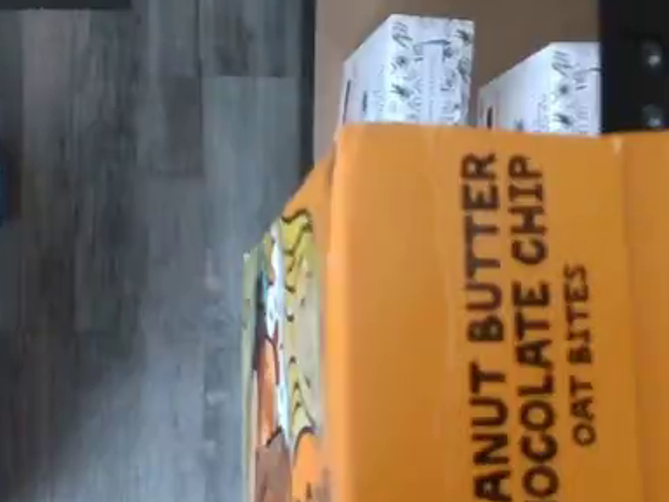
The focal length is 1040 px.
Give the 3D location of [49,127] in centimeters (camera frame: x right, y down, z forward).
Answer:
(-27.5, -11.9, 99.2)

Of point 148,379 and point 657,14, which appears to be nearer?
point 657,14

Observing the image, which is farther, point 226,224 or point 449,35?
point 226,224

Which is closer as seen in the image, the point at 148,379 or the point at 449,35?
the point at 449,35

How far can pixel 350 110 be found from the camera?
92.0 cm

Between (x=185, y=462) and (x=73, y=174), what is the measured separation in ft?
0.97

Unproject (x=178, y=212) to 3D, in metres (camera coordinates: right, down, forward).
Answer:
(-0.153, -0.037, 1.013)

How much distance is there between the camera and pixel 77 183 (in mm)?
995

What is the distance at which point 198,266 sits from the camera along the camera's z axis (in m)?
1.01

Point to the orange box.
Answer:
[529,363]

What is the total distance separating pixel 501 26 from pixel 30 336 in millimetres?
536

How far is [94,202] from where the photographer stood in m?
1.00

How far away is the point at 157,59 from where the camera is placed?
1.01 metres

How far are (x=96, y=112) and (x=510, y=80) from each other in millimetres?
392

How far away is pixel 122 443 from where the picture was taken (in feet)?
3.26

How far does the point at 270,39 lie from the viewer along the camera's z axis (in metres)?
1.04

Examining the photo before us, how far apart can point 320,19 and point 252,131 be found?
132 mm

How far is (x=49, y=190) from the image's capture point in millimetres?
989
